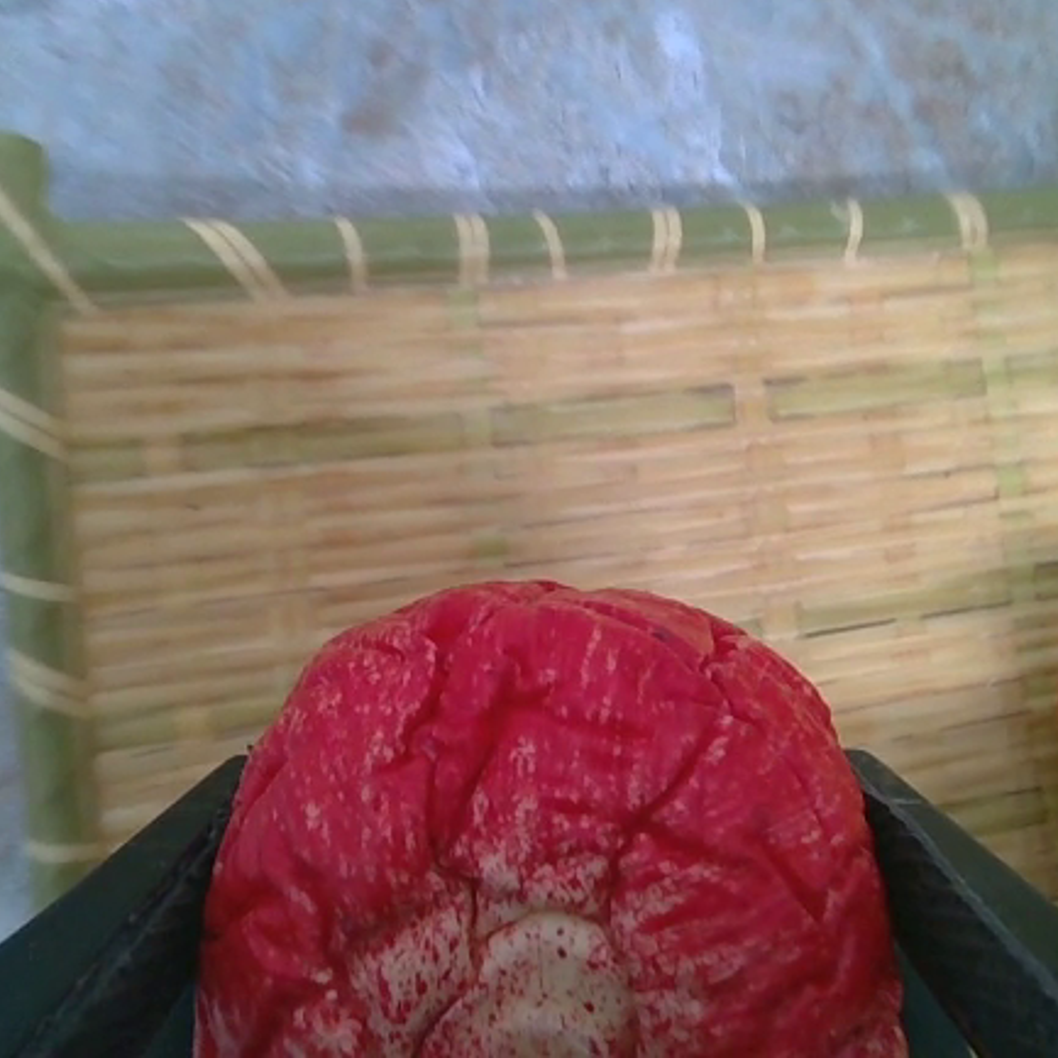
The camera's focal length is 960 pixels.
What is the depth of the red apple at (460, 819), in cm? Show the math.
Physical size ≈ 5.0 cm
Endpoints: (230, 819), (863, 819)
Size in pixels = 863 − 230 = 633 px
Depth = focal length × physical size / size in pixels = 960 × 5.0 / 633 = 7.6 cm
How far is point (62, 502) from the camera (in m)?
0.115
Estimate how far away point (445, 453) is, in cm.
13.4
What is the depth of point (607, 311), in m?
0.141
